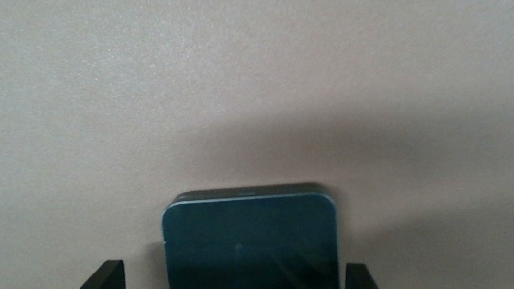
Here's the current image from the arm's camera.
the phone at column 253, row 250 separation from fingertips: 0.016 meters.
